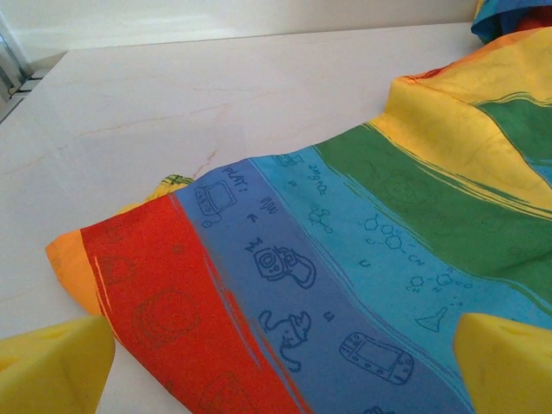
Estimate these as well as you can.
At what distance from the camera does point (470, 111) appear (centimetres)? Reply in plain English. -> Looking through the camera, point (470, 111) is about 22.2 centimetres away.
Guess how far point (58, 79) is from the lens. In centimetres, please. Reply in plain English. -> Looking through the camera, point (58, 79) is about 36.9 centimetres away.
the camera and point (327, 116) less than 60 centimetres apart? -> Yep
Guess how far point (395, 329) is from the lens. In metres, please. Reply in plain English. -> The estimated depth of point (395, 329) from the camera is 0.151 metres.
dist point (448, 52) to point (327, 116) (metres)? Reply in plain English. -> Measured in 3D, the distance from point (448, 52) to point (327, 116) is 0.178 metres.
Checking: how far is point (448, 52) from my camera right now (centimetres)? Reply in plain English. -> In camera coordinates, point (448, 52) has a depth of 35.5 centimetres.
